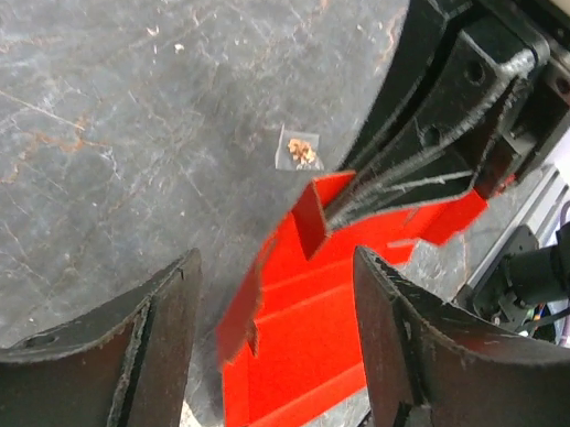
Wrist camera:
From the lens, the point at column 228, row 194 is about 35.4 cm away.
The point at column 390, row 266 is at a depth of 12.8 cm.
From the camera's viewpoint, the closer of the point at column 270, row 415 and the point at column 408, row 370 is the point at column 408, row 370.
